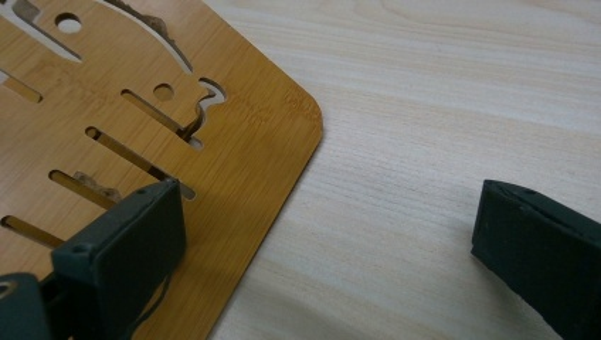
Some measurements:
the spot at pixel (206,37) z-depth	9.7 cm
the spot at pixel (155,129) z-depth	8.8 cm
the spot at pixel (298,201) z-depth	11.7 cm
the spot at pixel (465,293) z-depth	9.3 cm
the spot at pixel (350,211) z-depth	11.2 cm
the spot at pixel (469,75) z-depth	13.0 cm
